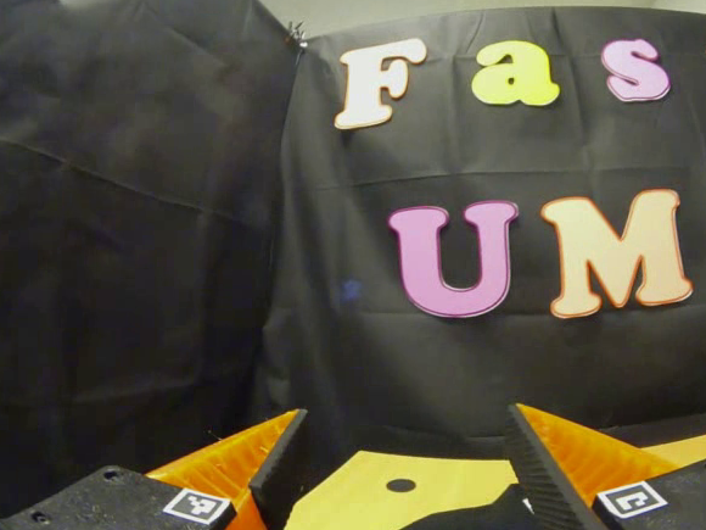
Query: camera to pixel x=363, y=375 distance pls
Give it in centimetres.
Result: Close to 95.2 cm.
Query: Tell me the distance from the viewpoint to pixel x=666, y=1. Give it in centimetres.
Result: Pixel x=666, y=1 sits about 109.5 cm away.
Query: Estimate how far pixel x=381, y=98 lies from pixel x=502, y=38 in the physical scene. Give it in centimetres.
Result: Roughly 40.3 cm in a straight line.
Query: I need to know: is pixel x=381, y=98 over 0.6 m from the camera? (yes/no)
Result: Yes.
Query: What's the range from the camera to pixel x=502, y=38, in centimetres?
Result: Around 83.4 cm.
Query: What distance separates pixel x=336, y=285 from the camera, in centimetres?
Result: Looks like 102.2 cm.
